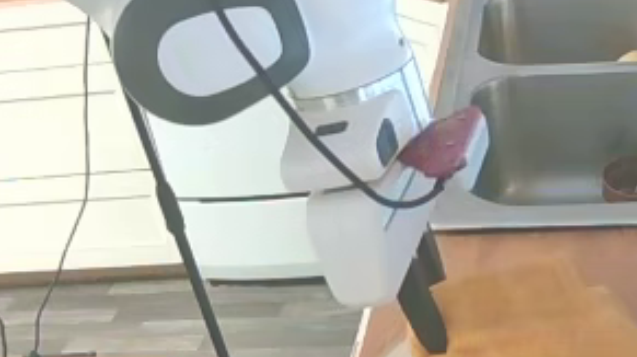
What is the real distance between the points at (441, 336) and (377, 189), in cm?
17.0
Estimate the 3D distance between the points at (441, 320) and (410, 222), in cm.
9.4
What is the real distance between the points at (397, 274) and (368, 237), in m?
0.046
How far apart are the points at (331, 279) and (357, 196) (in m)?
0.057
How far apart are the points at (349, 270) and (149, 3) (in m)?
0.190
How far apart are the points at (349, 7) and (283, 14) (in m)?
0.042
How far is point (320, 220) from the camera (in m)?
0.519
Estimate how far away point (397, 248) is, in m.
0.555
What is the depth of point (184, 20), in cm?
47.1
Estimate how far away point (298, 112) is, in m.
0.555
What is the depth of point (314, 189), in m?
0.516
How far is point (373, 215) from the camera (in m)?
0.511
